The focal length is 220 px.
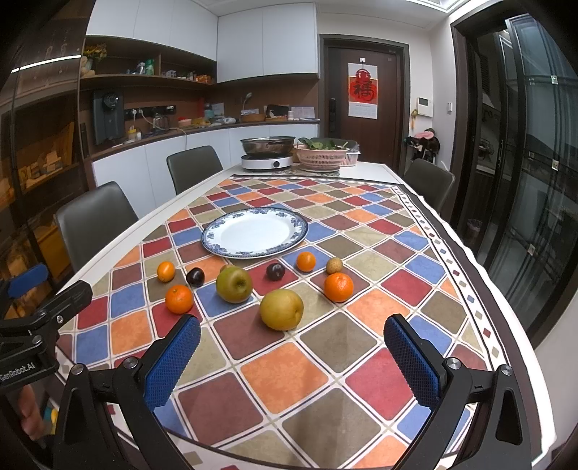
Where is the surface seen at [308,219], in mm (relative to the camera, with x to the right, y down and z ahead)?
(37, -69, 506)

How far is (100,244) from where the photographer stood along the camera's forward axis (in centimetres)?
65.3

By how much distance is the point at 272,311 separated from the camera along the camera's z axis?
0.230m

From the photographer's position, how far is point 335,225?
18.92 inches

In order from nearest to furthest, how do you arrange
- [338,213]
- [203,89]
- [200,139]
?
[338,213], [200,139], [203,89]

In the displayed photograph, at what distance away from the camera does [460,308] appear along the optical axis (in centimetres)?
25.6

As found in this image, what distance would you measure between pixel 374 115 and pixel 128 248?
8.285ft

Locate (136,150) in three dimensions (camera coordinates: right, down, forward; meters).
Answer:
(-0.860, -0.543, 0.914)

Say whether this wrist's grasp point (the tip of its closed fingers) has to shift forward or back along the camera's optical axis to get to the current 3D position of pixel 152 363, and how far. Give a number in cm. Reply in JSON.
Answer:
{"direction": "back", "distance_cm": 6.6}

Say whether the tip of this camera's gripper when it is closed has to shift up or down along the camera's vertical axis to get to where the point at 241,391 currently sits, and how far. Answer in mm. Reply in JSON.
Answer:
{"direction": "down", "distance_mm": 101}

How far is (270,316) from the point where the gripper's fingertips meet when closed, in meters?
0.109

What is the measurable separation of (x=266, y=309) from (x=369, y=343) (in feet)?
0.403

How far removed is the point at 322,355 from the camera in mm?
219

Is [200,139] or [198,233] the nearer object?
[198,233]

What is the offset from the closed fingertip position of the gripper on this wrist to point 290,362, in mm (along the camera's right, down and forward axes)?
(-3, 82, 83)

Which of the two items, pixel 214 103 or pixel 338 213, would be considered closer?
pixel 338 213

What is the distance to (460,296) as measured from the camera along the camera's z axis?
276mm

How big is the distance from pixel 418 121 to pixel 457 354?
2.454m

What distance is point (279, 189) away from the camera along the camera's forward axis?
0.707m

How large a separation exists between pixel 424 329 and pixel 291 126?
6.791 ft

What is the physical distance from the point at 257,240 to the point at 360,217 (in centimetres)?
25.9

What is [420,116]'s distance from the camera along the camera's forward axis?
175.6 cm

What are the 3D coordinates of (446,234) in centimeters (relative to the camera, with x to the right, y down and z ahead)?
(37.3, -3.5, 44.7)

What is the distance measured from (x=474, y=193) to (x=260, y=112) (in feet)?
7.452

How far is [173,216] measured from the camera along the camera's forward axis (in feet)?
1.788

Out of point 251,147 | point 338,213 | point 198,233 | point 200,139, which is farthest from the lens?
point 200,139
